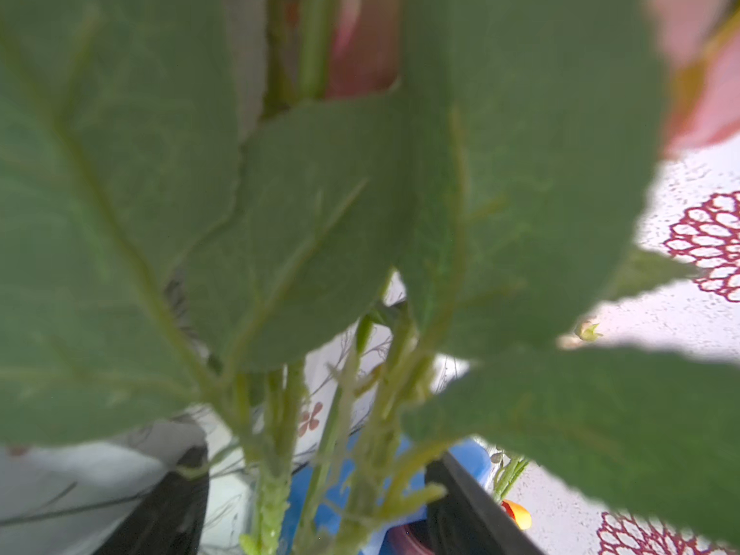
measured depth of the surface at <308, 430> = 119 millimeters
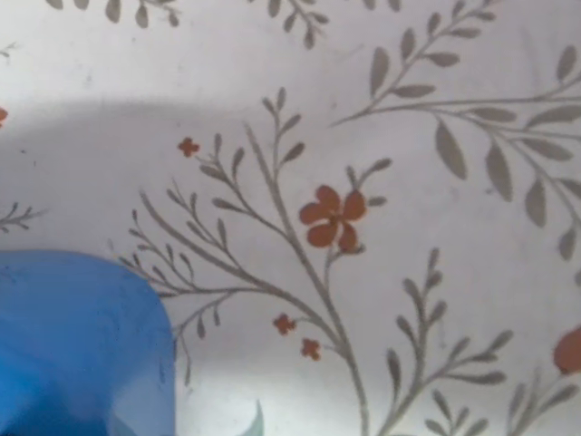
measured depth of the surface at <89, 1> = 131 millimeters
